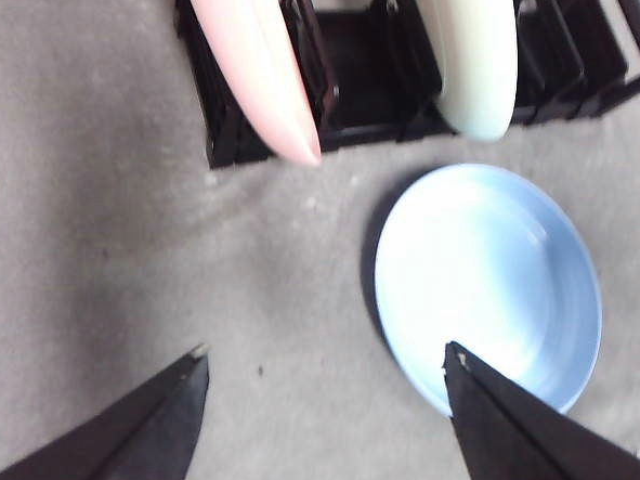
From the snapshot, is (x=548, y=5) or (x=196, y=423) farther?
(x=548, y=5)

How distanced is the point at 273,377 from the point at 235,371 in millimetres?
26

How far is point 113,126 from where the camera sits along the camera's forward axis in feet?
1.112

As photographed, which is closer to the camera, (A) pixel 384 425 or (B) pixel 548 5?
(A) pixel 384 425

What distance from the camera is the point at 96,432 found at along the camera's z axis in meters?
0.084

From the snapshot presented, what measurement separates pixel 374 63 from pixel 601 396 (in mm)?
337

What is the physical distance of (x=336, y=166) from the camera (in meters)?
0.388

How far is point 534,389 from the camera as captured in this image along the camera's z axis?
0.381 metres

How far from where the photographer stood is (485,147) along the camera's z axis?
0.443 metres

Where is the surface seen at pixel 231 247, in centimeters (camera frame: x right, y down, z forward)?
(-6.2, 0.5, 34.2)

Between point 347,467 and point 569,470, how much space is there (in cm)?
28.2

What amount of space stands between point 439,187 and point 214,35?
0.234 metres

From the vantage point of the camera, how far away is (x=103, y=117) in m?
0.338

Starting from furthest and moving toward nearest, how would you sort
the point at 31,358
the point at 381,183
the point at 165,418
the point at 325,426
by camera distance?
the point at 381,183 > the point at 325,426 > the point at 31,358 > the point at 165,418

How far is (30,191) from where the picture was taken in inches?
12.24

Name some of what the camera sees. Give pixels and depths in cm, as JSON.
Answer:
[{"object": "rack", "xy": [352, 56], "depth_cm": 41.1}, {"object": "desk", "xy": [93, 209], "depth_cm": 32.0}]

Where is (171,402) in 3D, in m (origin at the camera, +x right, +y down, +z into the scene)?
(-0.029, 0.032, 0.098)

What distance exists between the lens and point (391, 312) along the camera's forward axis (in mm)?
368
